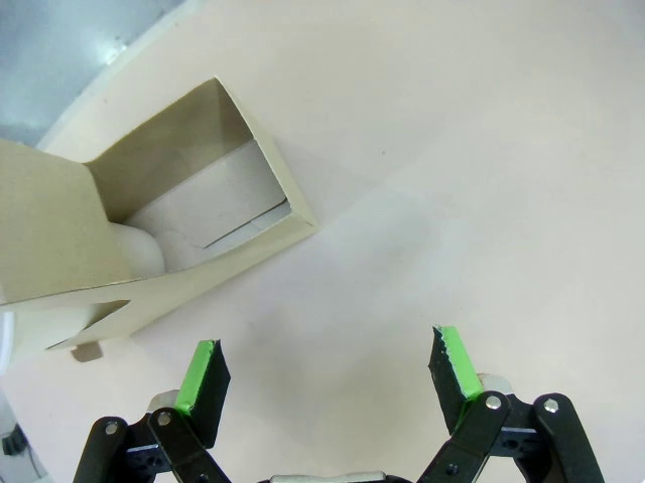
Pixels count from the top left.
Seen from the camera, the carrier located at (x=161, y=226) lies at a depth of 26.2 cm.
The surface at (x=617, y=354) appears at a camera distance of 20.6 cm.
In camera coordinates, the surface at (x=625, y=275) has a depth of 21.0 cm.
Between the surface at (x=544, y=171) and the surface at (x=272, y=70), the nearer to the camera turns out to be the surface at (x=544, y=171).
The surface at (x=442, y=113) has a depth from the camera of 23.9 cm.
The estimated distance from the carrier located at (x=161, y=226) to the surface at (x=272, y=70) is 14.8 cm.
